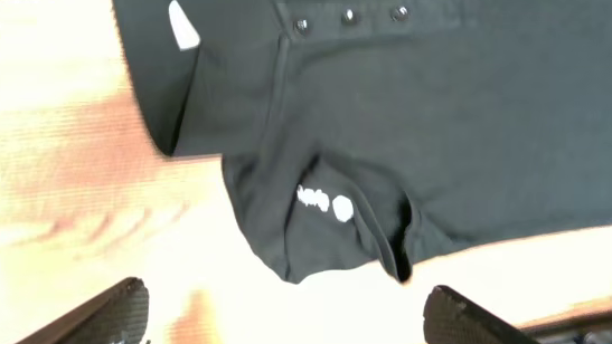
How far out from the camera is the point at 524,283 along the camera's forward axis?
403 millimetres

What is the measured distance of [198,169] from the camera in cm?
28.9

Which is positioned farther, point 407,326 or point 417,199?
point 407,326

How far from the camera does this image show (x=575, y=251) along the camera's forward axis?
403 millimetres

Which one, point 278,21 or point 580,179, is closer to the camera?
point 278,21

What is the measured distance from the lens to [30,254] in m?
0.282

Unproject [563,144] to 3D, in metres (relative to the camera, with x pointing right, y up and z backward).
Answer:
(0.244, 0.026, -0.355)

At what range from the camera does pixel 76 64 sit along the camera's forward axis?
0.809 feet

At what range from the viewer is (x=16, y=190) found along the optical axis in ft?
0.868

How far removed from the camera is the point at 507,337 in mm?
66

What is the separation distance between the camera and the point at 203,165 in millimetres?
289

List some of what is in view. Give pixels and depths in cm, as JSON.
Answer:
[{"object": "logo", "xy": [342, 209], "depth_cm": 32.8}]

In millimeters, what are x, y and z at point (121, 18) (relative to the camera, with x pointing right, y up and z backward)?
(-128, 107, -244)

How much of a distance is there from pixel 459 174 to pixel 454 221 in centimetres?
4.9

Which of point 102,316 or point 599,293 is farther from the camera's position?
point 599,293

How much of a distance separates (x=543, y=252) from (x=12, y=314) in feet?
1.677

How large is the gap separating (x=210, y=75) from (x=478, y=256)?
313mm

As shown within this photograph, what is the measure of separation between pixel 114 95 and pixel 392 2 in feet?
0.721
